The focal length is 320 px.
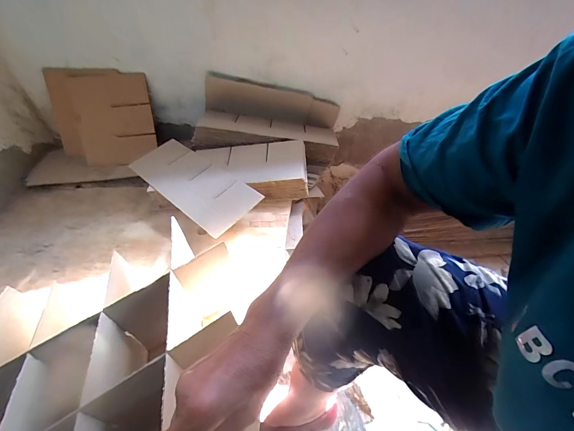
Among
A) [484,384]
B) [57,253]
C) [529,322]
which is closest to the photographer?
[529,322]

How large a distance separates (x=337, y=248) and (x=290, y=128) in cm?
56.5

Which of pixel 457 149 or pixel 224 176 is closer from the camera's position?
pixel 457 149

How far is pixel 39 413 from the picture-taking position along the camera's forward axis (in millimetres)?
345

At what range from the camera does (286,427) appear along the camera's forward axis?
1.841 feet

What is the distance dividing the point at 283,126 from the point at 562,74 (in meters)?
0.681

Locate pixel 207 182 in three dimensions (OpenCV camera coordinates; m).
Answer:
(-0.171, -0.072, 0.680)

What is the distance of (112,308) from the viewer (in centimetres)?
40.7

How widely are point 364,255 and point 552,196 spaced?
0.524ft

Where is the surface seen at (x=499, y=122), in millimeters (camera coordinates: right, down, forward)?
(149, -65, 221)

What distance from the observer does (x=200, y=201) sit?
64.1cm

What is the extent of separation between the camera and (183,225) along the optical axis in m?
0.675

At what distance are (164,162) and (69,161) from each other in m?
0.302

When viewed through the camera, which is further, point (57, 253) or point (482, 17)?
point (57, 253)

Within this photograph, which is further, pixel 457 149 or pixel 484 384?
pixel 484 384

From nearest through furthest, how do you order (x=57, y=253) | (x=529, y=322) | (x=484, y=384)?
(x=529, y=322)
(x=484, y=384)
(x=57, y=253)

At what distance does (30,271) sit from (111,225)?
169 millimetres

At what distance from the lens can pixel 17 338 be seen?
1.484ft

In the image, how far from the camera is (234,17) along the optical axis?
65.6 centimetres

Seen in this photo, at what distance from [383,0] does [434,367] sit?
42.1 cm

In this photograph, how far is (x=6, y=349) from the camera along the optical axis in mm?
437

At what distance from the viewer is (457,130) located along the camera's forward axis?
25.1 centimetres

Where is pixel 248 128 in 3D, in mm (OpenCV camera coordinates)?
(-95, -215, 784)
